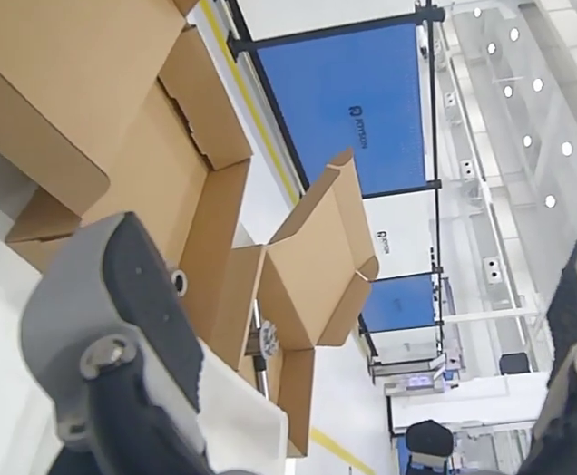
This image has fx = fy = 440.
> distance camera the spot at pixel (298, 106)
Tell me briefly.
2.88 m from the camera.
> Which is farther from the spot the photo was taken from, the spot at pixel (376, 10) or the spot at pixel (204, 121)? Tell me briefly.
The farther one is the spot at pixel (376, 10).
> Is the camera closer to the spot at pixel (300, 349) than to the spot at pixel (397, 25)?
yes
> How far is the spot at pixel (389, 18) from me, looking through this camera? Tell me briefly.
Estimated at 2.26 m.
